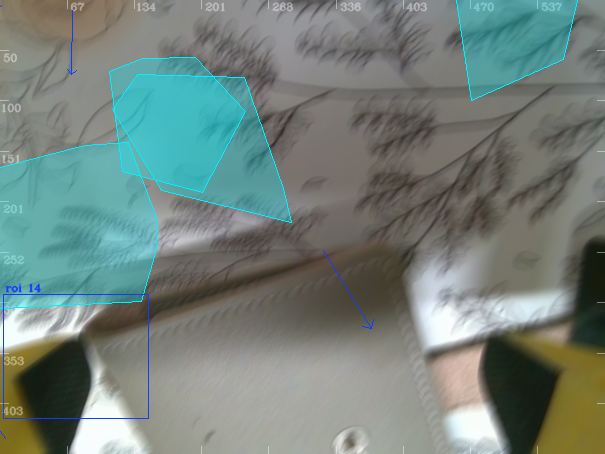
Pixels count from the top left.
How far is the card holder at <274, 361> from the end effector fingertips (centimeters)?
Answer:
0.6 centimeters
